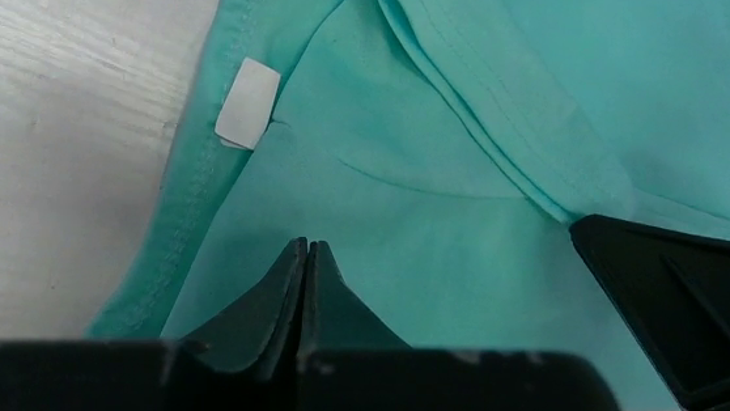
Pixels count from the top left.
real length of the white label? 3 centimeters
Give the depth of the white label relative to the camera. 16 centimeters
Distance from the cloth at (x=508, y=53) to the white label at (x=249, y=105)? 10 centimeters
